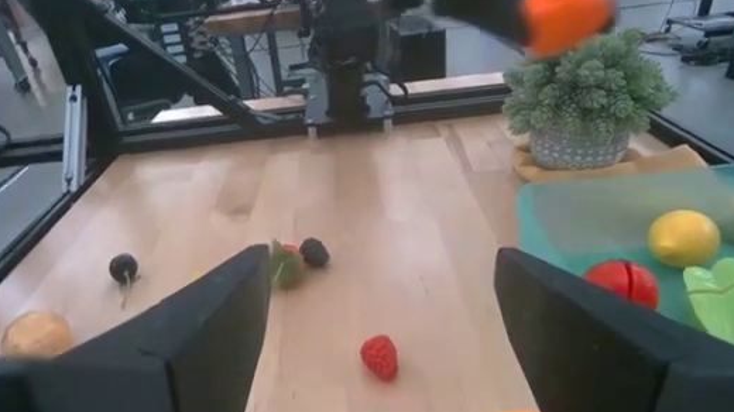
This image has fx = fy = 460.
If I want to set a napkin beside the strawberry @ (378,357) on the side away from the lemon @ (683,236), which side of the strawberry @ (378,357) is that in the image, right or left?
left
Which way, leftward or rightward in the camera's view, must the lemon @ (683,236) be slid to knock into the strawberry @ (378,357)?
leftward
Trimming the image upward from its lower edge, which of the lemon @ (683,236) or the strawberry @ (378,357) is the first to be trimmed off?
the strawberry
